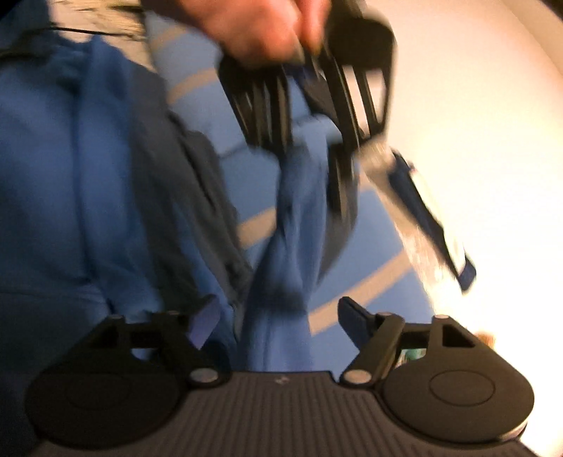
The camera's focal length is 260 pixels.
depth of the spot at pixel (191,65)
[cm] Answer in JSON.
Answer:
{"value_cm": 49.9}
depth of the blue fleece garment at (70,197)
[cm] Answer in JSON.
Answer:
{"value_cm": 18.1}
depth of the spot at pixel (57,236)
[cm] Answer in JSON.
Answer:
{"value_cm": 15.7}
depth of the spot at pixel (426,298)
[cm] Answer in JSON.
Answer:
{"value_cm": 53.6}
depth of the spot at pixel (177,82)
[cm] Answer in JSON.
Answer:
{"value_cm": 50.8}
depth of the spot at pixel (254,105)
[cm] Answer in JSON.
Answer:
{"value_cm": 16.1}
